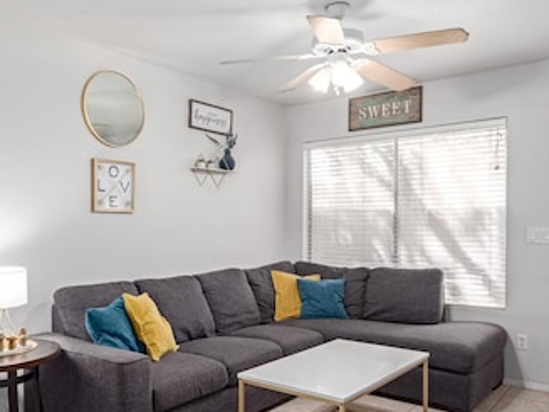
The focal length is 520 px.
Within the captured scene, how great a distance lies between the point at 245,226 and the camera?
4.84 meters

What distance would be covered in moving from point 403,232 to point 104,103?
9.13 ft

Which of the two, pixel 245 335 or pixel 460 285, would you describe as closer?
pixel 245 335

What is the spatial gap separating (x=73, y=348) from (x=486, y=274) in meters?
3.24

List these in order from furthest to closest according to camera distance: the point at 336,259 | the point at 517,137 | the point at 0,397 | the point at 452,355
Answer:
the point at 336,259 → the point at 517,137 → the point at 452,355 → the point at 0,397

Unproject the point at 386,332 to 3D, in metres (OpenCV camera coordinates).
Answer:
(0.81, 0.93, 3.89)

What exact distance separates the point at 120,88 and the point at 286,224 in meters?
2.41

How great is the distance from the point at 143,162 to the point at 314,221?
6.92 ft

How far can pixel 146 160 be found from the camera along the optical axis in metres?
3.80

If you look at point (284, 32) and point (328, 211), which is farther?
point (328, 211)

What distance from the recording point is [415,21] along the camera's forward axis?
3.19 metres

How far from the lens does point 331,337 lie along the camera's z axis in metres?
3.99

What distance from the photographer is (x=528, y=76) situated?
4.18 meters

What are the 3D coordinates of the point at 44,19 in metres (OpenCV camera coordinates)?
(-1.36, -1.10, 2.97)

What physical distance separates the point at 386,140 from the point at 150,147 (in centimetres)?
219

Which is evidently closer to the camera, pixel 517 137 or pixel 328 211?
pixel 517 137

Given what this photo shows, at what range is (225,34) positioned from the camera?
130 inches

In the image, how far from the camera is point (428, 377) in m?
3.61

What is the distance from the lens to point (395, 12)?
120 inches

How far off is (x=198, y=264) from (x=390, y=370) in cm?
195

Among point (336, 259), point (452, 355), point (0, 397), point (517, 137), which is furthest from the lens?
point (336, 259)

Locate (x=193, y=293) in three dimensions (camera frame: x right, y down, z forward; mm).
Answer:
(-601, 645, 3753)

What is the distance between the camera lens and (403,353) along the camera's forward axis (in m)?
3.20
